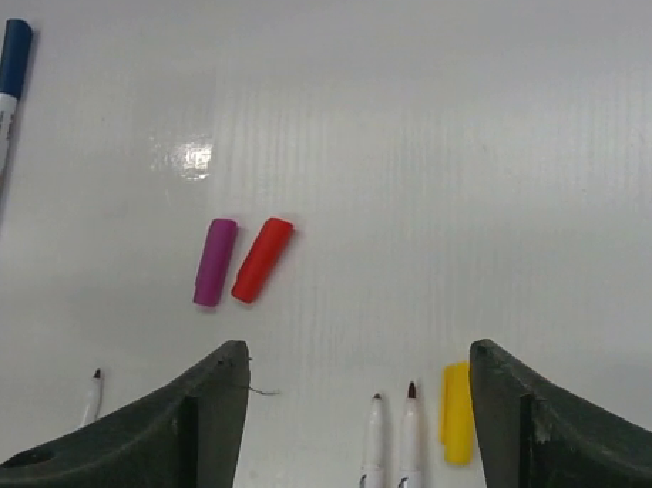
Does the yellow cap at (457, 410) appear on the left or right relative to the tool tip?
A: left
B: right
B
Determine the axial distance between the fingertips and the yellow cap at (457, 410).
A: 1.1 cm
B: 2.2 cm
B
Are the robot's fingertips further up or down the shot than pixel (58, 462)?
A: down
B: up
B
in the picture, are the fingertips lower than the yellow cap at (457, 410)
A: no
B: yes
A
